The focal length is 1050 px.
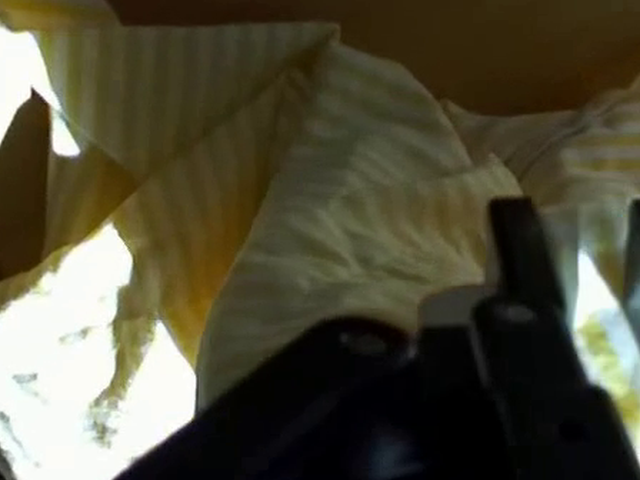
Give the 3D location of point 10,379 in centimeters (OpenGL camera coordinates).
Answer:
(-9.9, -4.4, -35.2)

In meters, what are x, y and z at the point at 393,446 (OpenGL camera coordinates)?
(0.008, -0.023, -0.121)

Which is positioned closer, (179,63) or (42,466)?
(179,63)

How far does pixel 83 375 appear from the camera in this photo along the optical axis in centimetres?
34.7

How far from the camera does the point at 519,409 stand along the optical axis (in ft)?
0.335

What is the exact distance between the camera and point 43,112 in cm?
32.7

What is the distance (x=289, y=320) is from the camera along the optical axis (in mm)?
206

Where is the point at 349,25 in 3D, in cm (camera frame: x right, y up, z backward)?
(0.9, 6.7, -32.4)

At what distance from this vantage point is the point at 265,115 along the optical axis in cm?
32.1

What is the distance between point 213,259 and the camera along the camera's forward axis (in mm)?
327

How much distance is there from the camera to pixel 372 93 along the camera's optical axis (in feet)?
1.030

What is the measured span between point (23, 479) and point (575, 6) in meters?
0.243

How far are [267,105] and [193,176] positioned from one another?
0.103ft

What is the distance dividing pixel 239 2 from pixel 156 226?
7.3 centimetres

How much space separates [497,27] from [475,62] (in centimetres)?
1.3

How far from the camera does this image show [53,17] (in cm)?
30.6

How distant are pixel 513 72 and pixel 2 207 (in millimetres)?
168

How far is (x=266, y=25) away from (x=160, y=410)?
13.0cm

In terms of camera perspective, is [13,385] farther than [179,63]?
Yes

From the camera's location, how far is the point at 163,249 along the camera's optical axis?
327mm

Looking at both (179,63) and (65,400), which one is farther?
(65,400)
